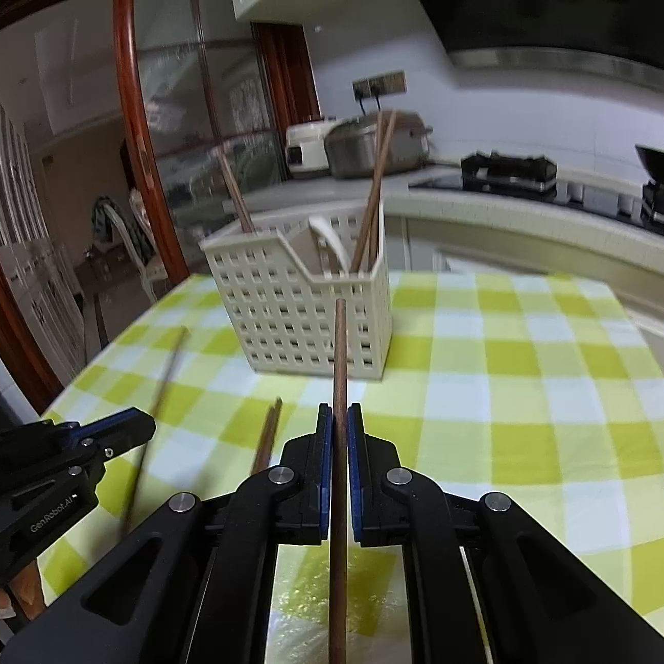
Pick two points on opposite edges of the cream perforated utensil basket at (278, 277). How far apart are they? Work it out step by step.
Physical size ≈ 16.4 cm
Edge pixels: (290, 208), (303, 373)
Apparent size = √((303 − 290)² + (373 − 208)²) = 166 px
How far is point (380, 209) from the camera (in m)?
0.258
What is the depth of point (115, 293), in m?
3.341
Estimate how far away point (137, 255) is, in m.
1.907
